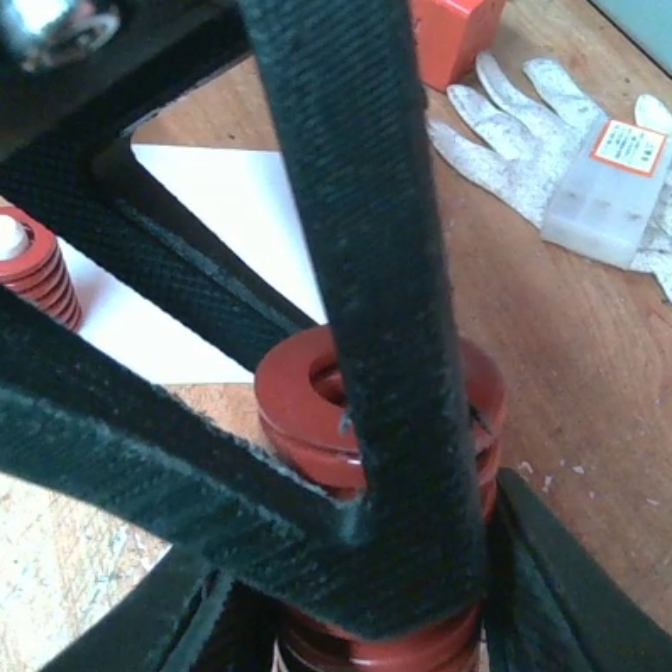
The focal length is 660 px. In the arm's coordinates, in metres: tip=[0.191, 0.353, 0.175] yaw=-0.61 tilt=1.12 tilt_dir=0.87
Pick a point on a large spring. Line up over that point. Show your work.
Large spring: pixel (300, 383)
Going straight down, the gripper lands at: (381, 501)
Error right in the picture ≈ -0.014 m
Error up in the picture ≈ 0.005 m
Picture right, in the arm's axes = (cos(yaw), sin(yaw)) = (cos(-0.61), sin(-0.61)) = (0.820, -0.573)
Picture up, in the arm's axes = (-sin(yaw), cos(yaw)) = (0.573, 0.820)
Move = error right × picture right + error up × picture up = -0.014 × (0.820, -0.573) + 0.005 × (0.573, 0.820) = (-0.009, 0.012) m
Goal = tip + move = (0.191, 0.353) + (-0.009, 0.012) = (0.182, 0.365) m
Length of the move = √((-0.009)² + 0.012²) = 0.015 m
Already lined up (within 0.02 m)? 0.015 < 0.02, so yes
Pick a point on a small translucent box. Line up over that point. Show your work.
Small translucent box: pixel (601, 209)
Going straight down, the gripper lands at: (381, 501)
Error right in the picture ≈ 0.136 m
Error up in the picture ≈ 0.196 m
Picture right, in the arm's axes = (cos(yaw), sin(yaw)) = (cos(-0.61), sin(-0.61)) = (0.820, -0.573)
Picture up, in the arm's axes = (-sin(yaw), cos(yaw)) = (0.573, 0.820)
Move = error right × picture right + error up × picture up = 0.136 × (0.820, -0.573) + 0.196 × (0.573, 0.820) = (0.224, 0.083) m
Goal = tip + move = (0.191, 0.353) + (0.224, 0.083) = (0.415, 0.436) m
Length of the move = √(0.224² + 0.083²) = 0.239 m
Already lined up (within 0.02 m)? 0.239 ≥ 0.02, so no
